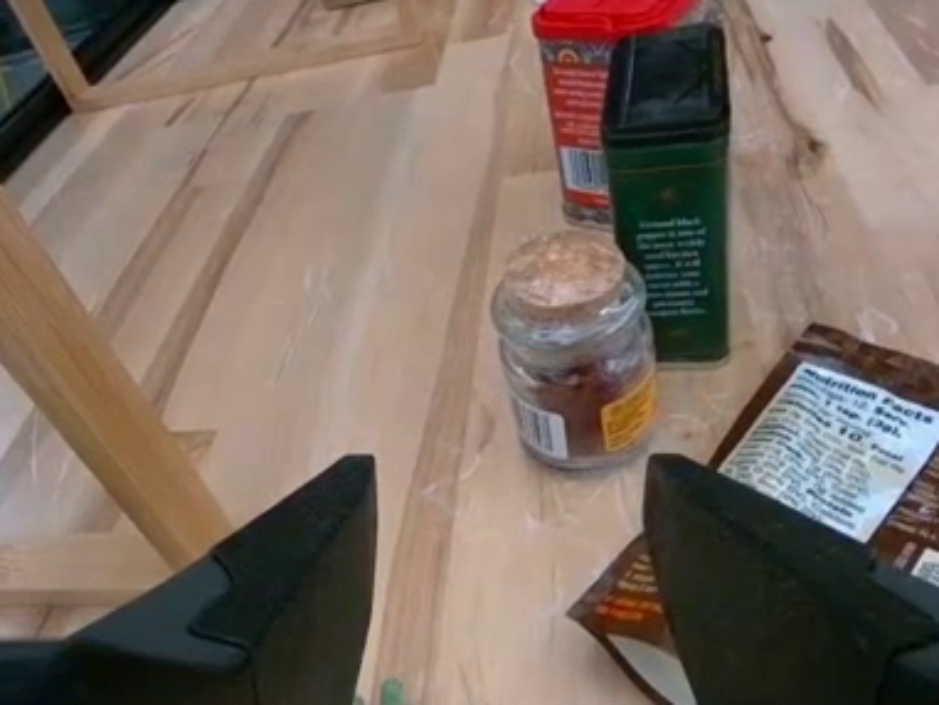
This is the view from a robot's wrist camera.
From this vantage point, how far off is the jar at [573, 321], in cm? 19.3 cm.
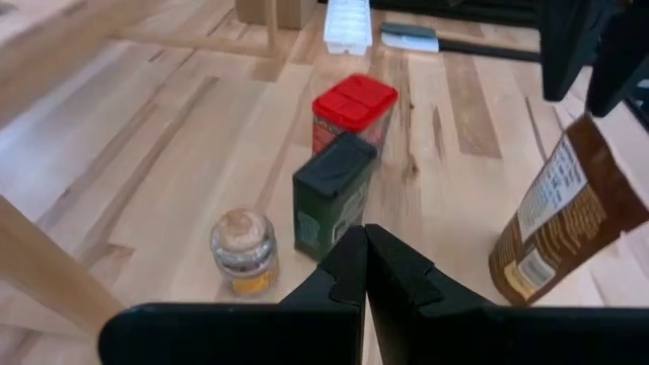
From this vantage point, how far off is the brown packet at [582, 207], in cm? 16.9 cm.
